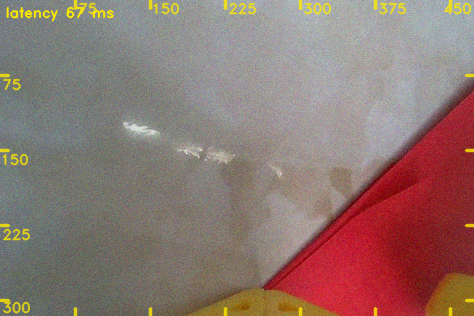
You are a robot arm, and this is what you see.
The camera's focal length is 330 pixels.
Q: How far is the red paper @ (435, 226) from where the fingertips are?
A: 8.2 cm from the fingertips.
